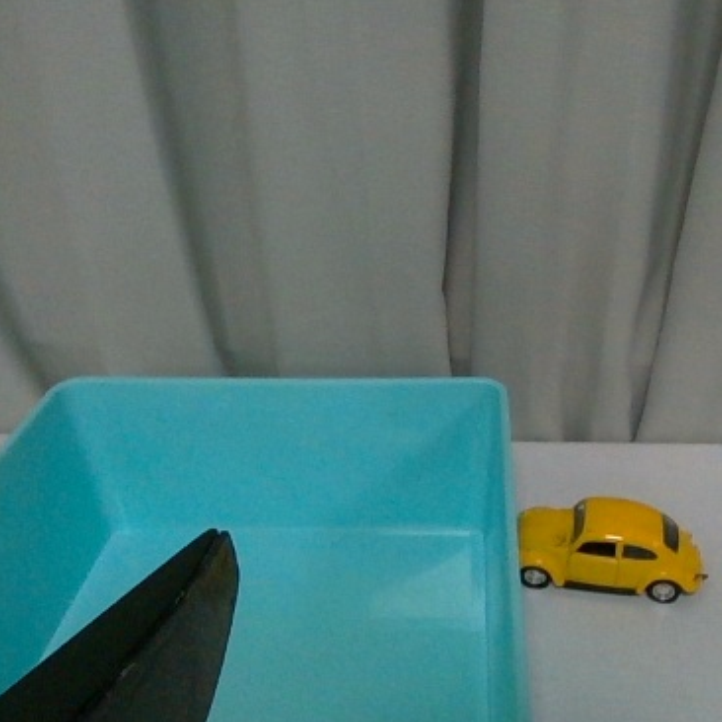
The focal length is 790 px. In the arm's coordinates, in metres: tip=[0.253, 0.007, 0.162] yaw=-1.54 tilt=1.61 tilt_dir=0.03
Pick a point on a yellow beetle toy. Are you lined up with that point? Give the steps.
Yellow beetle toy: at (610, 551)
Going straight down, the gripper lands: below the image
Error right in the image ≈ 0.071 m
Error up in the image ≈ 0.244 m
Image right, in the arm's axes = (cos(yaw), sin(yaw)) = (cos(-1.54), sin(-1.54)) = (0.031, -1.000)
Image up, in the arm's axes = (-sin(yaw), cos(yaw)) = (1.000, 0.031)
Move = error right × image right + error up × image up = 0.071 × (0.031, -1.000) + 0.244 × (1.000, 0.031) = (0.246, -0.063) m
Target = tip + move = (0.253, 0.007) + (0.246, -0.063) = (0.499, -0.056) m
Distance to move = √(0.246² + (-0.063)²) = 0.254 m
Lined up (within 0.02 m)? 0.254 ≥ 0.02, so no
